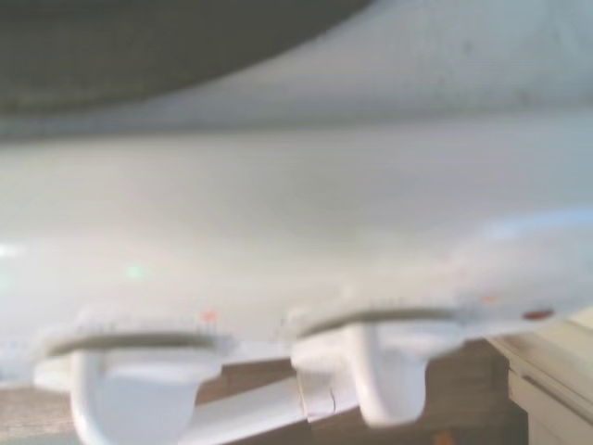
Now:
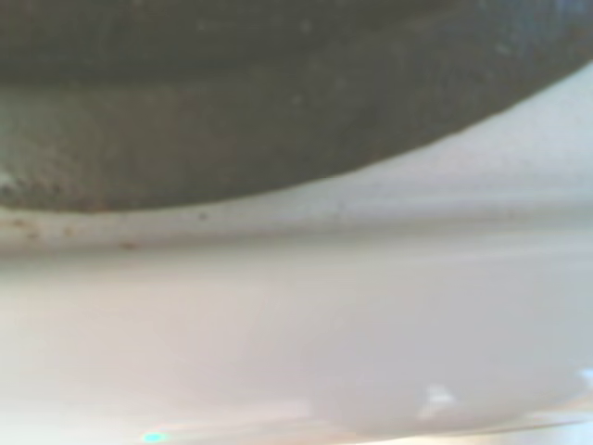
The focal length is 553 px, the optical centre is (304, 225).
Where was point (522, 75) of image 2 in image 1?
[308, 25]
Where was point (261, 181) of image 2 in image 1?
[132, 93]
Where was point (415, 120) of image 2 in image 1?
[236, 53]
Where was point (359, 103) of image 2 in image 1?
[196, 41]
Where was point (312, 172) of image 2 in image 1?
[167, 88]
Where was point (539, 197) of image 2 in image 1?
[331, 111]
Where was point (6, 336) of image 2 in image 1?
out of view
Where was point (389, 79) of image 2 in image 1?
[216, 25]
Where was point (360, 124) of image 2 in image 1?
[198, 55]
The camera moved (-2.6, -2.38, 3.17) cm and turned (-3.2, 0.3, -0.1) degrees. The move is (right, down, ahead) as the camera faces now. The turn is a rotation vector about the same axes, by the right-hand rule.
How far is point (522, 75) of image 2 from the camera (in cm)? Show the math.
Match in image 1: (308, 25)
Lens distortion: small
With the camera's turn undone = (308, 25) rotated by (3.2, -0.3, 0.1) degrees = (306, -11)
Disparity in x = 306 − 522 = -216 px
Pixels from centre = 306 − 304 = 2 px
Depth = (focal length × move right − pixels from centre × move ahead) ÷ disparity = (553 × (-2.6) − 2 × 3.17) ÷ (-216) = (-1437.8 − 6.34) ÷ (-216) = -1444.14 ÷ (-216) = 6.7 cm
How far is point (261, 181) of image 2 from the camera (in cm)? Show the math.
Match in image 1: (132, 93)
Lens distortion: small
With the camera's turn undone = (132, 93) rotated by (3.2, -0.3, 0.1) degrees = (126, 59)
Disparity in x = 126 − 261 = -135 px
Pixels from centre = 126 − 304 = -178 px
Depth = (focal length × move right − pixels from centre × move ahead) ÷ disparity = (553 × (-2.6) − (-178) × 3.17) ÷ (-135) = (-1437.8 − (-564.26)) ÷ (-135) = -873.54 ÷ (-135) = 6.5 cm
